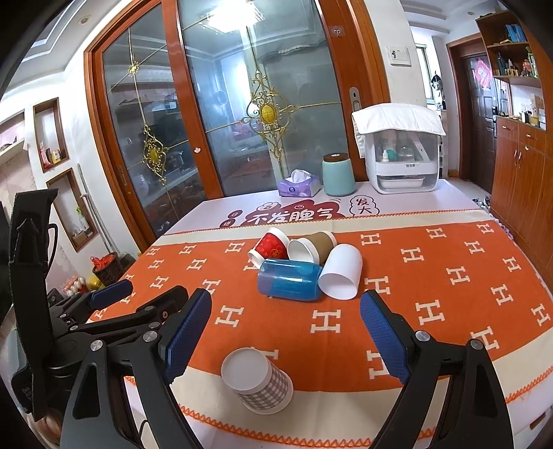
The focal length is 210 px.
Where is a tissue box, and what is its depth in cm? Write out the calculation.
Position in the image: (299, 185)
Endpoints: (298, 169), (298, 197)
Size in the image = 197 - 169 = 28 px
Real size ≈ 13.5 cm
Depth = focal length · real size / size in the image = 210 · 13.5 / 28 = 101.2 cm
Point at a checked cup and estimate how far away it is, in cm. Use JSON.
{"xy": [258, 380], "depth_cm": 21.6}
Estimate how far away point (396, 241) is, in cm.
54.9
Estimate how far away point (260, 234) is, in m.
0.748
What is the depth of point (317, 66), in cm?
71.1
